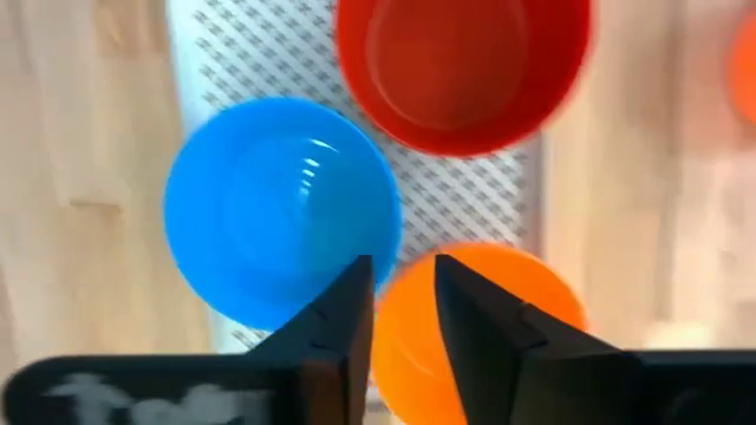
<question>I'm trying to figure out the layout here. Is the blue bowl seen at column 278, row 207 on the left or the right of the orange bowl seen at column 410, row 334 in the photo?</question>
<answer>left</answer>
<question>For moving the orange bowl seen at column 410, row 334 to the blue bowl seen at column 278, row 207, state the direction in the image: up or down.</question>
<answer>up</answer>
